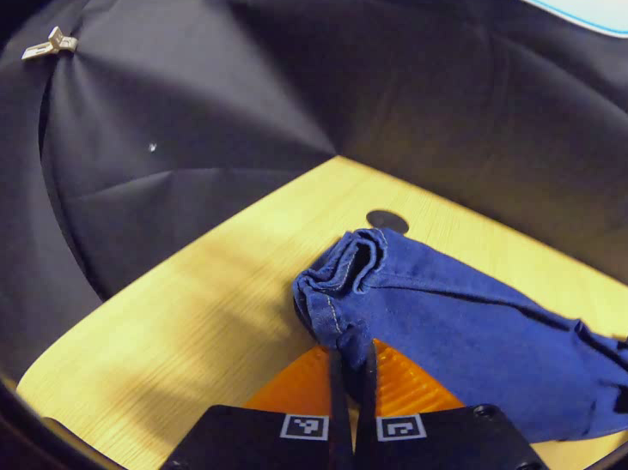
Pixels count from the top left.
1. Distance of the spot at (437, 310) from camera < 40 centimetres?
yes
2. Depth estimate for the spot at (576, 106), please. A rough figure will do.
0.16 metres
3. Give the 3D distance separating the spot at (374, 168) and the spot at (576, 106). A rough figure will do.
0.33 metres
